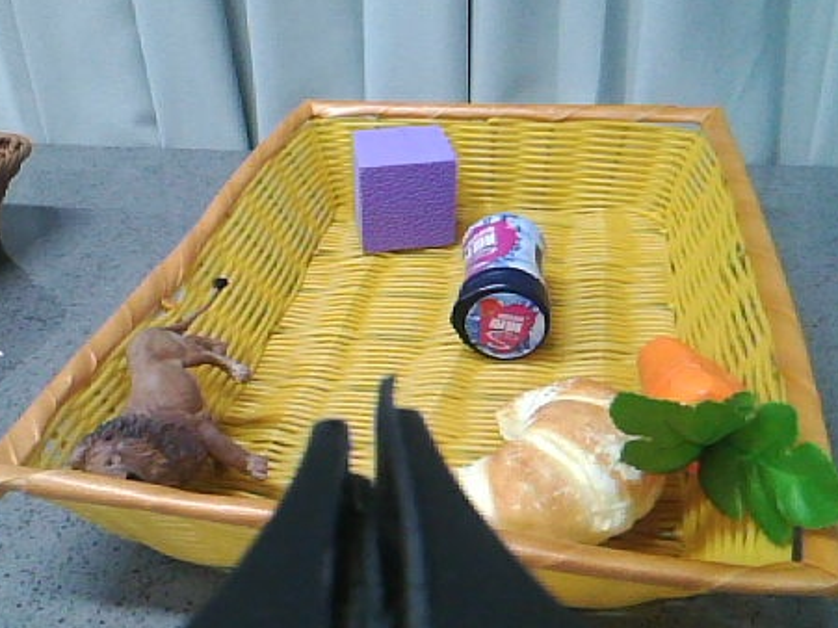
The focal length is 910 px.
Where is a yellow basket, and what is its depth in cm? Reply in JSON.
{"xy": [641, 199], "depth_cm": 60.9}
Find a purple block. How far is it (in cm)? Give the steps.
Location: (405, 164)
Opposite edges: (404, 126), (407, 247)
Apparent size = √((407 − 404)² + (247 − 126)²) = 121 px
Physical size ≈ 7.8 cm
Depth = focal length × physical size / apparent size = 910 × 7.8 / 121 = 58.7 cm
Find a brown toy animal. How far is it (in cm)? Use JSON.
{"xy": [166, 437], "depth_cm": 35.8}
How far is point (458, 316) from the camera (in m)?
0.468
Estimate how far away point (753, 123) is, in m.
0.715
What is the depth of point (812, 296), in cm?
53.8
